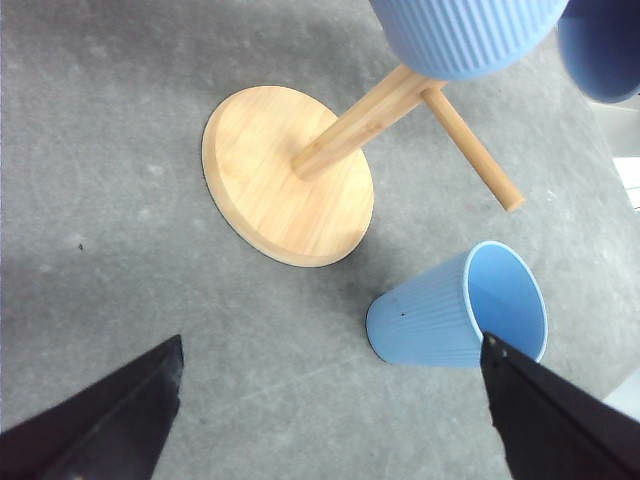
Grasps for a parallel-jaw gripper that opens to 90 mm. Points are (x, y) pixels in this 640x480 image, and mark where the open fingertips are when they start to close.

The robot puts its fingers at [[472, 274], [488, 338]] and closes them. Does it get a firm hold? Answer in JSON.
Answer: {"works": false, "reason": "finger_hits_object"}

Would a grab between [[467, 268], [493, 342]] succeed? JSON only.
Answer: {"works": false, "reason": "too_narrow"}

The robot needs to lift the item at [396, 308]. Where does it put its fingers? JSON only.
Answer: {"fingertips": [[458, 244], [501, 369]]}

